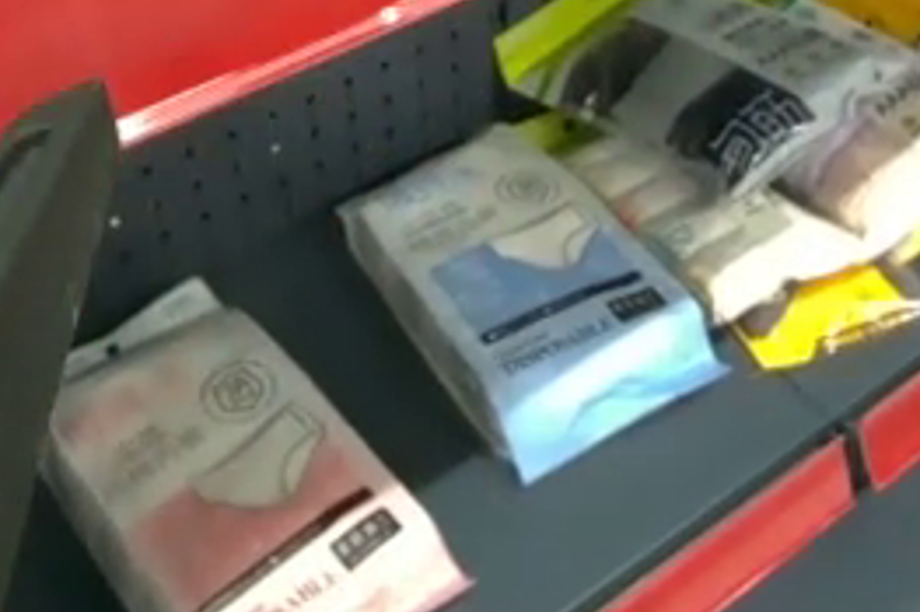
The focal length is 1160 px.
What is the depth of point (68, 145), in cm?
12.0
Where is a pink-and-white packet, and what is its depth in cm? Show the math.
Position in the image: (264, 543)
Edges: (108, 580), (344, 423)
Apparent span = sqrt((344 - 108)**2 + (580 - 423)**2) = 283 px
Actual span ~ 12.2 cm
Distance = focal length * actual span / apparent span = 1160 * 12.2 / 283 = 50.0 cm
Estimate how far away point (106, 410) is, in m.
0.543
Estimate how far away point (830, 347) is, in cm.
60.4
